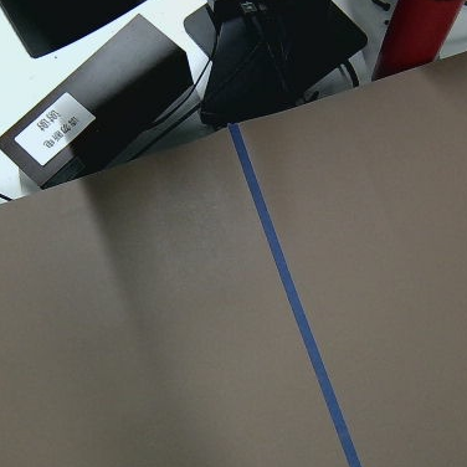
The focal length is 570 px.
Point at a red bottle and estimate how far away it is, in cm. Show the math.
Location: (424, 4)
Edges: (396, 0), (455, 19)
Size in pixels = sqrt((455 - 396)^2 + (19 - 0)^2) = 62 px
Actual size: about 6.1 cm
Distance = focal length * actual size / size in pixels = 570 * 6.1 / 62 = 56.1 cm
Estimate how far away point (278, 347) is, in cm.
53.9
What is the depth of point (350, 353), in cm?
53.7
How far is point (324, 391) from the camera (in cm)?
52.8
